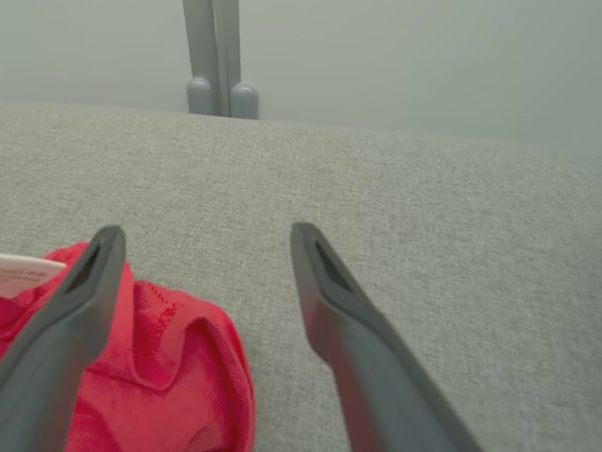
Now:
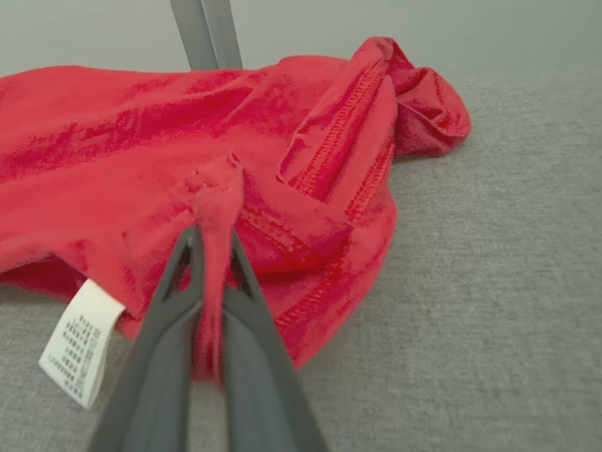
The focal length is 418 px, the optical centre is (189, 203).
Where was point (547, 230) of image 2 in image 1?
[446, 318]
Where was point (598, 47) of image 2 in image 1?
[573, 115]
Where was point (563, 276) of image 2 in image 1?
[444, 364]
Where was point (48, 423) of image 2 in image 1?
out of view
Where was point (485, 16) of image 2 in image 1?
[477, 65]
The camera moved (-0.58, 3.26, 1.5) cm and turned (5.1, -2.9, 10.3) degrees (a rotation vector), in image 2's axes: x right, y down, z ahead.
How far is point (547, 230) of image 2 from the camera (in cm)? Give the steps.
Match in image 1: (446, 318)
Lens distortion: too large to triangulate
Depth by eye ≈ 14.8 cm
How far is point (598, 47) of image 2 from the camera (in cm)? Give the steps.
Match in image 1: (573, 115)
Lens distortion: too large to triangulate
Depth by eye ≈ 43.8 cm
